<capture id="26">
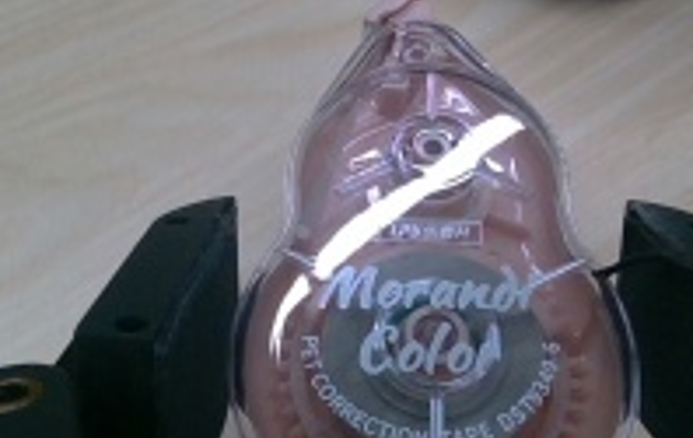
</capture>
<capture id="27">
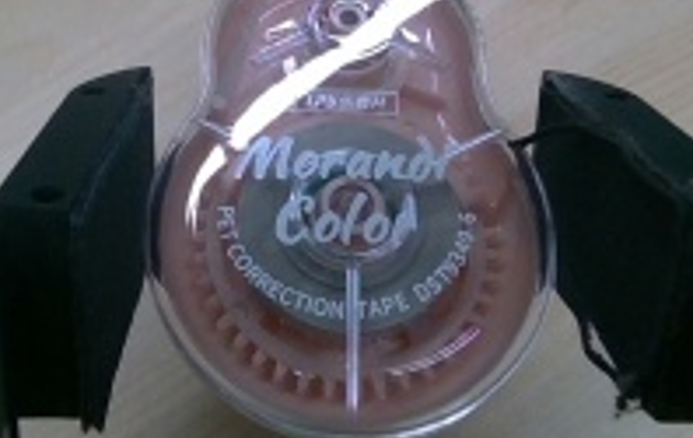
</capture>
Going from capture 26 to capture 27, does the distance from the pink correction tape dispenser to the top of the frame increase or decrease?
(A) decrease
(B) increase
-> A
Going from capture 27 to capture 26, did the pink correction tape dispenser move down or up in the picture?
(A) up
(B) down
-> B
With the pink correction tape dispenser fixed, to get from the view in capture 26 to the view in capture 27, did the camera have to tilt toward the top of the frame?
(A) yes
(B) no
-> B
